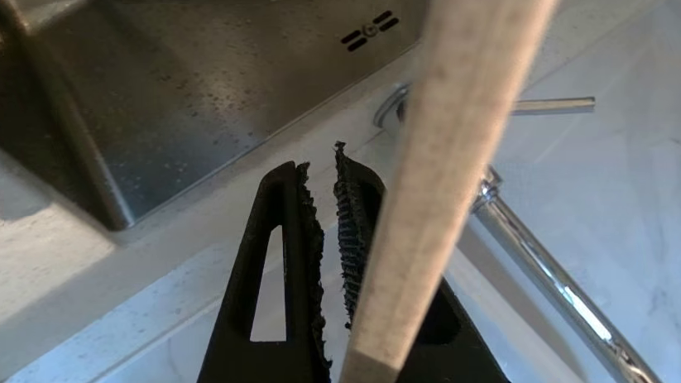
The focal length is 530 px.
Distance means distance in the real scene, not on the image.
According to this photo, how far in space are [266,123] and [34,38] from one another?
202 mm

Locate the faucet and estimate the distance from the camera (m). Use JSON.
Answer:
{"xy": [568, 304], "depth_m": 0.405}

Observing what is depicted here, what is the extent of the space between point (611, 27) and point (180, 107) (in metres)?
0.422

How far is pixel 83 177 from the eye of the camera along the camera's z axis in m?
0.361

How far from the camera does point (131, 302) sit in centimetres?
43.4

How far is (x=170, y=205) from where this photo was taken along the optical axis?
0.383 meters

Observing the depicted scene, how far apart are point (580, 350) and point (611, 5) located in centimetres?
33.9

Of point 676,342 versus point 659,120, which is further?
point 659,120

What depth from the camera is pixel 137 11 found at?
1.394ft

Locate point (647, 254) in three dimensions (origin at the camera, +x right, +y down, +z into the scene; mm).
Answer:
(257, 54, 486)

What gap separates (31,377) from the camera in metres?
0.409

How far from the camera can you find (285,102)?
1.364 ft

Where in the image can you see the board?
(459, 104)

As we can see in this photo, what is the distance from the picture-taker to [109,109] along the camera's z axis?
15.72 inches

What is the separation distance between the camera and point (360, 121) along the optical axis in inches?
17.32

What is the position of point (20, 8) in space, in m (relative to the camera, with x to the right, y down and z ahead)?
(-0.248, -0.143, 0.386)

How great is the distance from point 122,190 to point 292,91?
15.0 cm

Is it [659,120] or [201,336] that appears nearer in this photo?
[201,336]

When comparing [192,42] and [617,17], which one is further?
[617,17]
